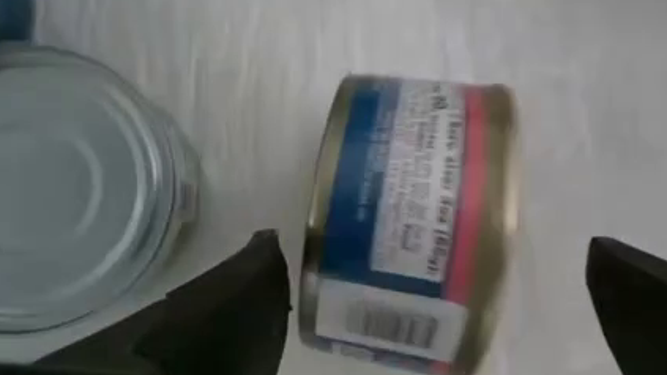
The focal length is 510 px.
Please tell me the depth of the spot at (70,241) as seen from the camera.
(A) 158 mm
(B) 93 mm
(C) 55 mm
(A) 158 mm
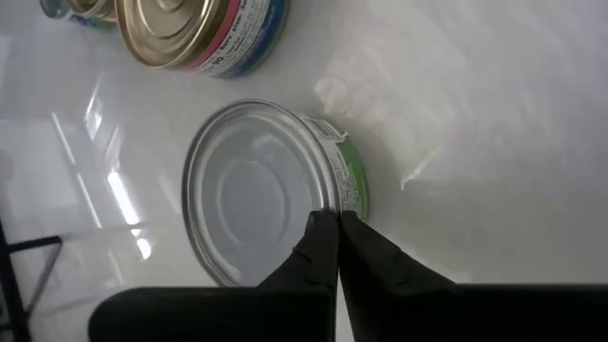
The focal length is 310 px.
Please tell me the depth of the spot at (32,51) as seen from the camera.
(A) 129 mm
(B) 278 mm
(B) 278 mm
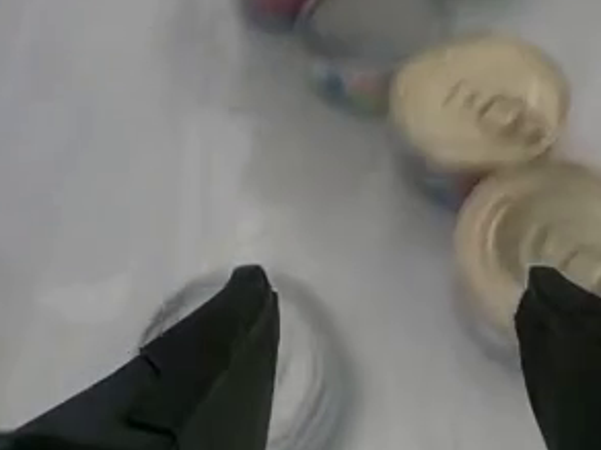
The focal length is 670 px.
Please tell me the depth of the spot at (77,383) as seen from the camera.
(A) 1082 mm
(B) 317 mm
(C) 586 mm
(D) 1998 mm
(B) 317 mm
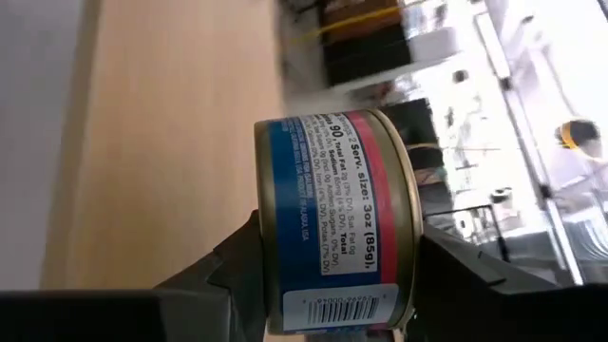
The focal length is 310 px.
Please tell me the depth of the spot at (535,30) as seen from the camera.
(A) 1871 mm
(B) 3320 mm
(B) 3320 mm
